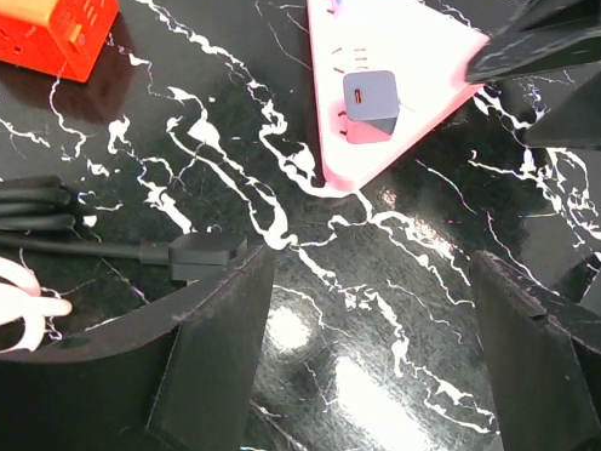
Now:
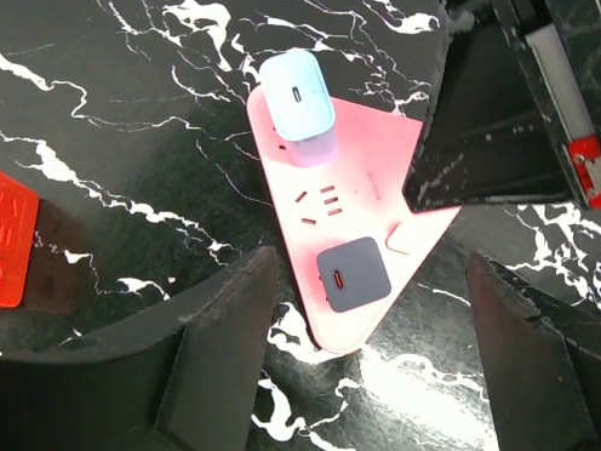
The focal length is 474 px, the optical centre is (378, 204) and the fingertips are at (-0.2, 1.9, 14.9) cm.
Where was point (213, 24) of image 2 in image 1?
out of view
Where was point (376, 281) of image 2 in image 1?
[390, 101]
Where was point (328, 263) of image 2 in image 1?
[352, 83]
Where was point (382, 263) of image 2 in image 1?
[396, 93]
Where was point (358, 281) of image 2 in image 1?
[374, 98]
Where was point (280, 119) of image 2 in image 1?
out of view
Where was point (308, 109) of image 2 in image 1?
out of view
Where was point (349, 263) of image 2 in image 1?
[369, 85]
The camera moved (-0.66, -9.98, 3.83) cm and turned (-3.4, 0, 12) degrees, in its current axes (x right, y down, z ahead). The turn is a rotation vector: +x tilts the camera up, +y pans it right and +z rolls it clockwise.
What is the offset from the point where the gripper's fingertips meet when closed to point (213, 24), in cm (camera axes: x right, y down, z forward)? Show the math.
Match in image 1: out of view, so can't triangulate
Depth ≈ 29.8 cm
Right of the camera ≈ -10.5 cm
Down from the camera ≈ -11.4 cm
Offset = (right, down, depth) - fingertips = (-10.5, -11.4, 29.8) - (-0.2, 1.9, 14.9) = (-10.3, -13.3, 14.9) cm
Between the fingers? no
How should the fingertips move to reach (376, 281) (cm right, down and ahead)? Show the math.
Match in image 1: (390, 101)
Lens distortion: small
Without the rotation = (390, 101) rotated by (3.4, 0, -12) degrees = (365, 71)
Disparity in y = 71 - 281 = -210 px
Pixels from centre = 71 - 204 = -133 px
Depth = (focal length * move down - pixels from centre * move ahead) / disparity = (474 * (-9.98) - (-133) * 3.83) / (-210) = (-4730.52 - (-509.39)) / (-210) = -4221.13 / (-210) = 20.1 cm
Right of the camera = (x - centre x) * depth / focal length = (376 - 378) * 20.1 / 474 = -0.1 cm
Down from the camera = (y - centre y) * depth / focal length = (281 - 204) * 20.1 / 474 = 3.3 cm
Offset = (right, down, depth) - fingertips = (-0.1, 3.3, 20.1) - (-0.2, 1.9, 14.9) = (0.1, 1.4, 5.2) cm
Between the fingers? no
